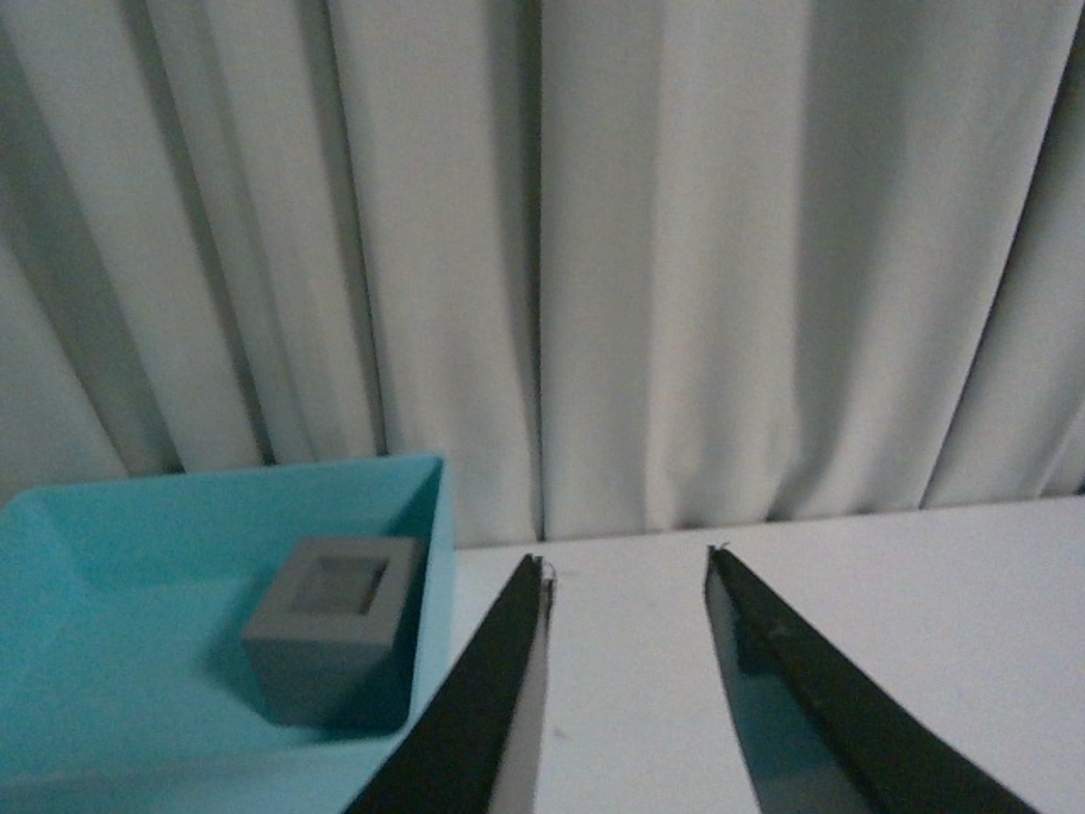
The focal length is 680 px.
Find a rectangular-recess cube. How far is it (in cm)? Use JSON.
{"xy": [329, 635], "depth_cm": 38.1}
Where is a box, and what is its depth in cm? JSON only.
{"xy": [138, 580], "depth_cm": 53.4}
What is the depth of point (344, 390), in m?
0.469
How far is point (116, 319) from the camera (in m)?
0.450
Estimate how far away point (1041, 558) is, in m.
0.521
